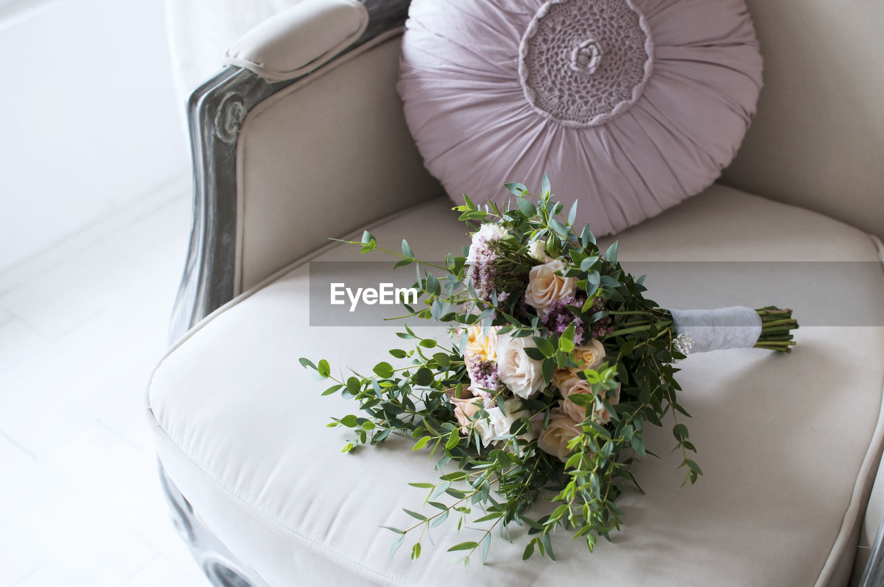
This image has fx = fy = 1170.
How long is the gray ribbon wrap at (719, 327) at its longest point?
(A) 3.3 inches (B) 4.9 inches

A

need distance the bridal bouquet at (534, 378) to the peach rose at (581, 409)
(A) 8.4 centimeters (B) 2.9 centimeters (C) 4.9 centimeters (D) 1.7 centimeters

C

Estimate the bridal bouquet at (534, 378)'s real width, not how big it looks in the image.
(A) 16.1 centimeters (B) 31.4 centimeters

B

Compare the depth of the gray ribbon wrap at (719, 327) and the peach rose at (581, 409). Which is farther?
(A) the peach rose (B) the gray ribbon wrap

B

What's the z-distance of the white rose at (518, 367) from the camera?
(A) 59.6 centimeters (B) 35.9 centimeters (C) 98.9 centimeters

C

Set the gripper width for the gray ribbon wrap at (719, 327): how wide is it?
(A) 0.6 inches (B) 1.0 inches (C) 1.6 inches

C

